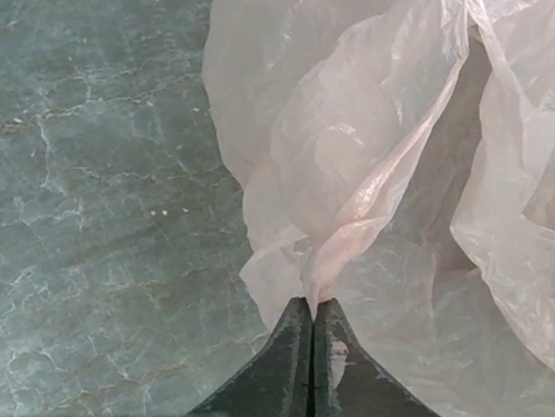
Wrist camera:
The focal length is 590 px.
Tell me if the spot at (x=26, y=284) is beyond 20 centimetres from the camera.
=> yes
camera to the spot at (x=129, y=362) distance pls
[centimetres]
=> approximately 37.0 centimetres
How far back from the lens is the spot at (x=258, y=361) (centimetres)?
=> approximately 10.2 centimetres
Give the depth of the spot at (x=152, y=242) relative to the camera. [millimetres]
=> approximately 386 millimetres
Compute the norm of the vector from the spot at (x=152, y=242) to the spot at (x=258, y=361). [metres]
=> approximately 0.294 metres
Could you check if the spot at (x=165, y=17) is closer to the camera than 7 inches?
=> no
